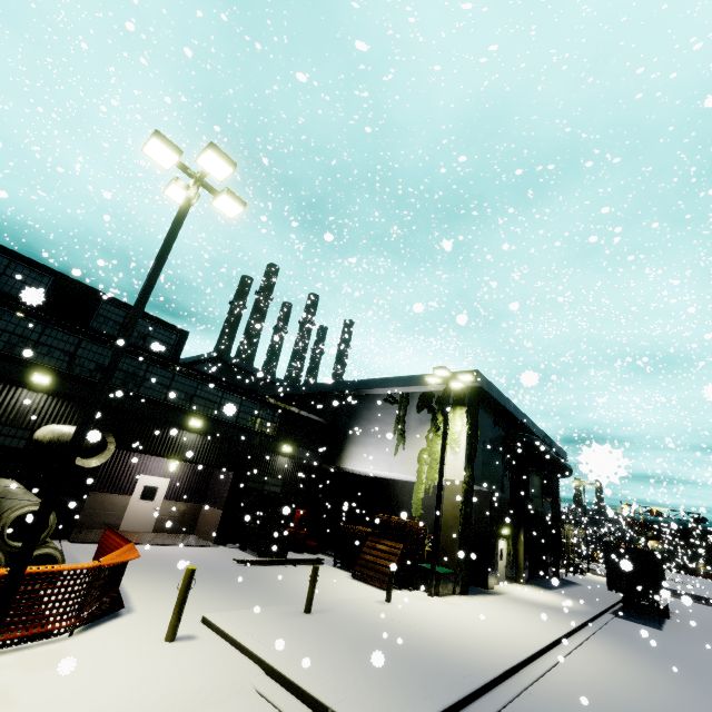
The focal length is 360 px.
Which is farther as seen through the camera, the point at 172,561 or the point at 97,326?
the point at 97,326

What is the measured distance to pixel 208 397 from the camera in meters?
18.2

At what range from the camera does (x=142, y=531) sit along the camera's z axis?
55.8 ft

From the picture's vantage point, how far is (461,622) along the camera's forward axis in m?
12.0

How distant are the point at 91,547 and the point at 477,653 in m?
13.3

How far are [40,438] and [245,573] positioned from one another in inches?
337

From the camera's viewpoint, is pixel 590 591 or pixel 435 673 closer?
pixel 435 673

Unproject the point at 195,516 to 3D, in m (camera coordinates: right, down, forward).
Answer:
(-8.53, 8.53, 18.89)

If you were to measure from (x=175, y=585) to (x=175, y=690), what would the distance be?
571cm

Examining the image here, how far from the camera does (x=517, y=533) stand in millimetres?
23906

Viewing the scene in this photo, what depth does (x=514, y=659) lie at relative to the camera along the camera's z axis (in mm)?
9430

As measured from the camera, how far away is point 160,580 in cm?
1089

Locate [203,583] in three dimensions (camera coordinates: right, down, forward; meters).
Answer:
(-4.88, 7.25, 11.35)

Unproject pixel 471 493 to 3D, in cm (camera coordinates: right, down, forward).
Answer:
(583, 695, 1802)

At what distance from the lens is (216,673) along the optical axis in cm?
643

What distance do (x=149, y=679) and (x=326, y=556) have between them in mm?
15741

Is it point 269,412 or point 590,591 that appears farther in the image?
point 590,591

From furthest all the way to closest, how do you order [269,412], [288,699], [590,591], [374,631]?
[590,591] → [269,412] → [374,631] → [288,699]

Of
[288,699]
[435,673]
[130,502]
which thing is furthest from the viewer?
[130,502]

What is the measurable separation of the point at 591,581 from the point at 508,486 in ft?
62.3

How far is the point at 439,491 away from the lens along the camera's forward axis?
1627cm

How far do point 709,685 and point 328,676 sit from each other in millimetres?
13320

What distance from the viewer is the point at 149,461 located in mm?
17516
